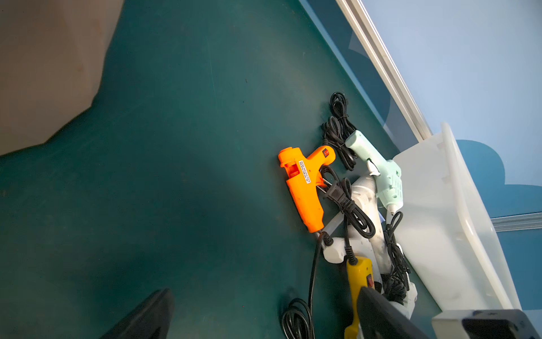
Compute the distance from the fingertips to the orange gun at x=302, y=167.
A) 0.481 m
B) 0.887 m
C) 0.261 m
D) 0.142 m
D)
